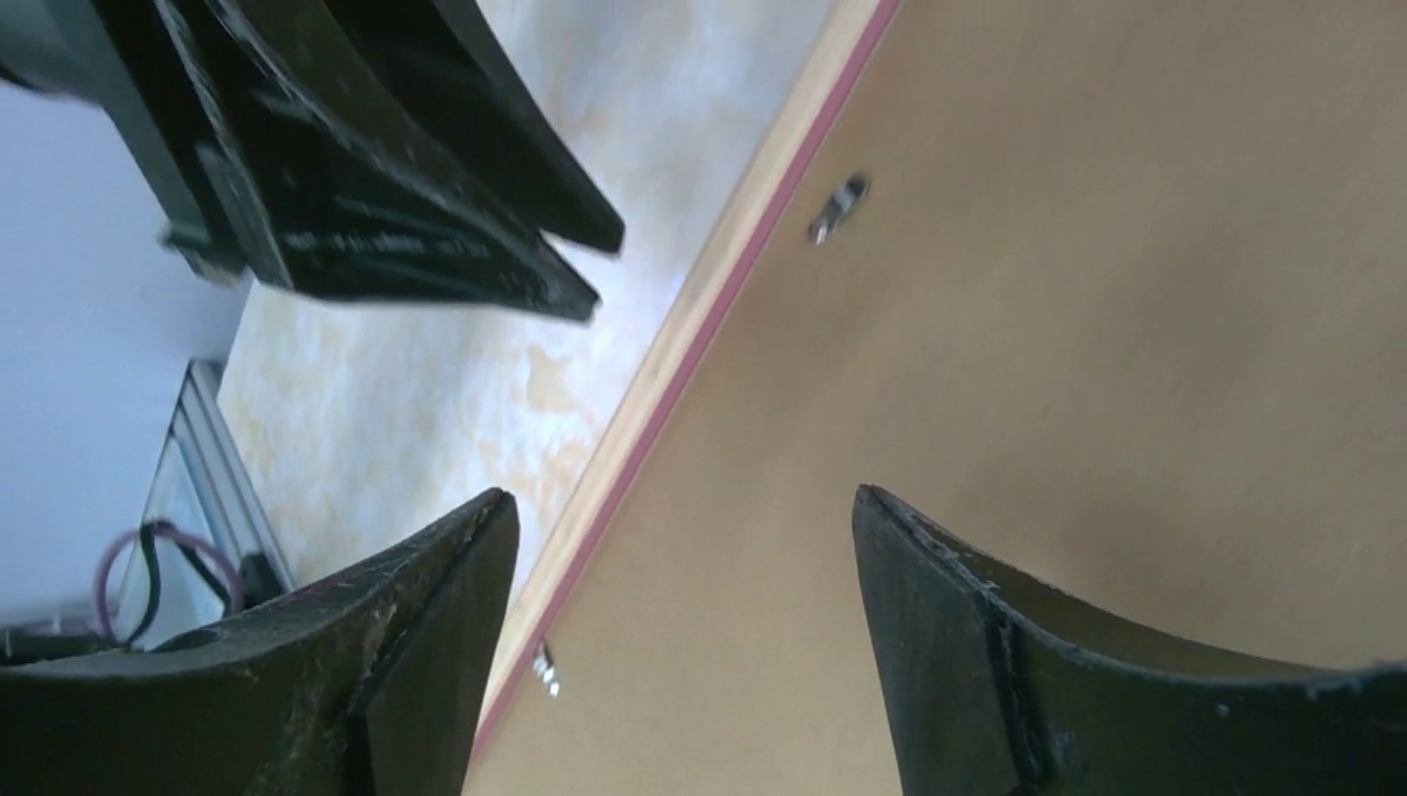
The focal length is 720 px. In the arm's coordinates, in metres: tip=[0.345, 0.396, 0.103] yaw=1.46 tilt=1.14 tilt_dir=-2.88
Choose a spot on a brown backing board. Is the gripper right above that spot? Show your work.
Brown backing board: pixel (1082, 347)
Where the gripper would land: (859, 502)
Error right in the image ≈ 0.063 m
Error up in the image ≈ 0.038 m
Image right, in the arm's axes = (cos(yaw), sin(yaw)) = (cos(1.46), sin(1.46)) = (0.111, 0.994)
Image up, in the arm's axes = (-sin(yaw), cos(yaw)) = (-0.994, 0.111)
Move = error right · image right + error up · image up = 0.063 · (0.111, 0.994) + 0.038 · (-0.994, 0.111) = (-0.031, 0.067) m
New position = tip + move = (0.345, 0.396) + (-0.031, 0.067) = (0.314, 0.463) m
Length of the move = √((-0.031)² + 0.067²) = 0.074 m
Lined up (within 0.02 m)? 0.074 ≥ 0.02, so no
